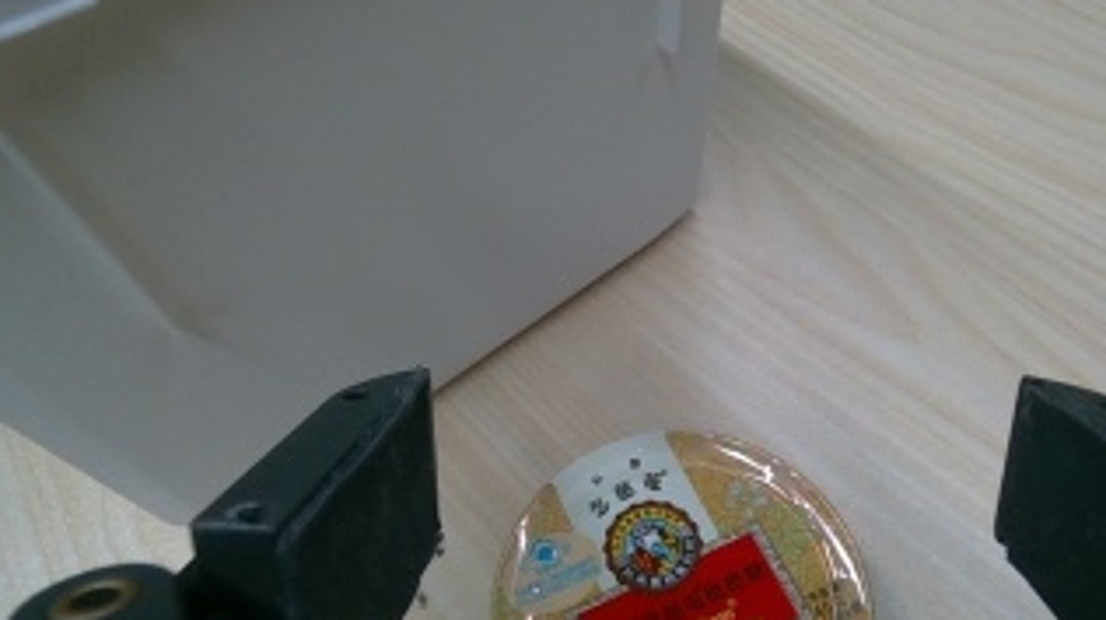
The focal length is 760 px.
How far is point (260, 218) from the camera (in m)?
0.119
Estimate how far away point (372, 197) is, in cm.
13.3
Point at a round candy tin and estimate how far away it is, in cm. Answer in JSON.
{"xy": [684, 600], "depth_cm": 13.9}
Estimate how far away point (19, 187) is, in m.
0.091
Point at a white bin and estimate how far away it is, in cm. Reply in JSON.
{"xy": [285, 155], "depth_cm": 11.5}
